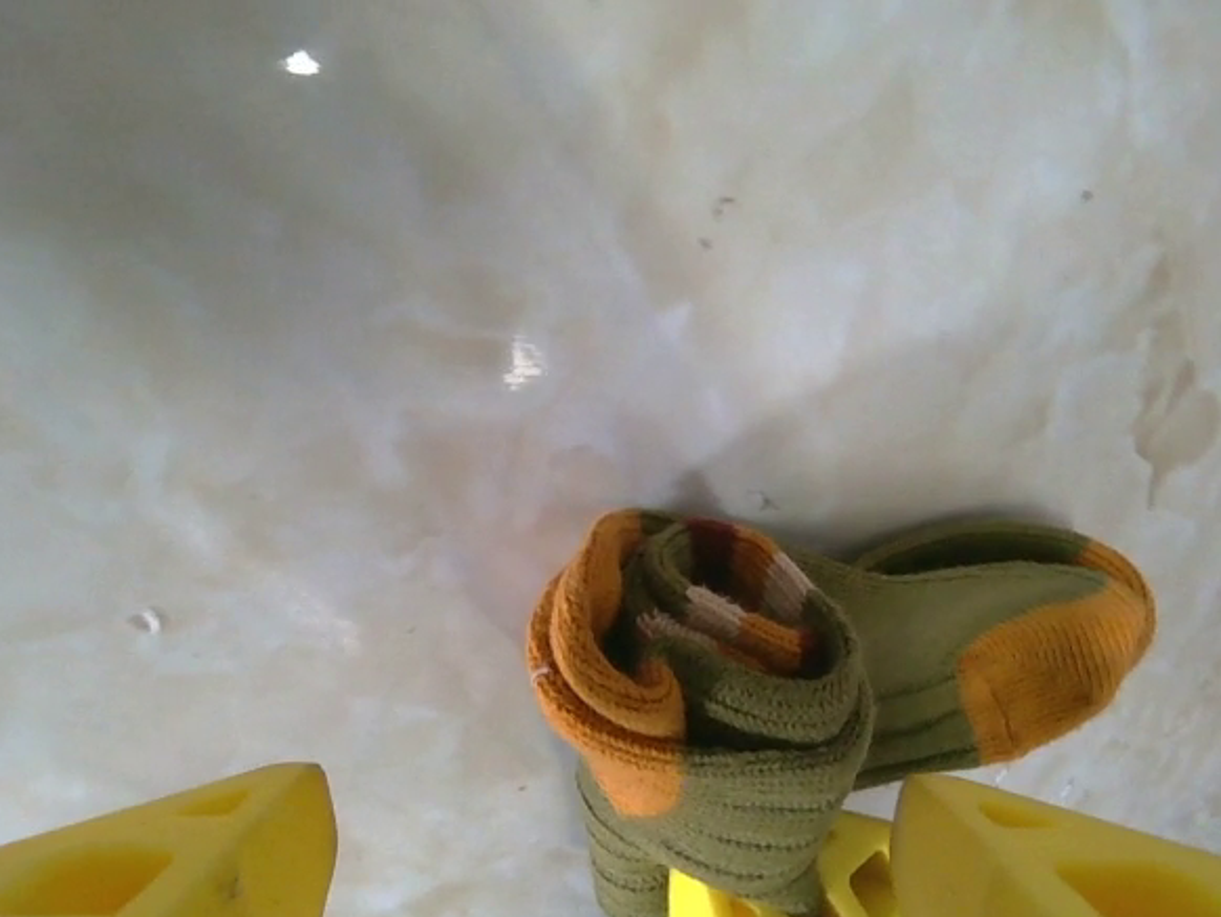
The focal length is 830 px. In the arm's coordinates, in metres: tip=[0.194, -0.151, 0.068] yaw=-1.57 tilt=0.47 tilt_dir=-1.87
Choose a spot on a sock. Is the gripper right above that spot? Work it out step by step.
Sock: at (712, 708)
Where the gripper would land: (532, 667)
Offset right in the picture ≈ 0.022 m
Offset up in the picture ≈ -0.006 m
Picture right, in the arm's axes = (cos(yaw), sin(yaw)) = (cos(-1.57), sin(-1.57)) = (0.001, -1.000)
Picture up, in the arm's axes = (-sin(yaw), cos(yaw)) = (1.000, 0.001)
Move = offset right × picture right + offset up × picture up = 0.022 × (0.001, -1.000) + (-0.006) × (1.000, 0.001) = (-0.006, -0.022) m
Target = tip + move = (0.194, -0.151) + (-0.006, -0.022) = (0.188, -0.173) m
Length of the move = √((-0.006)² + (-0.022)²) = 0.023 m
Lined up (within 0.02 m)? 0.023 ≥ 0.02, so no
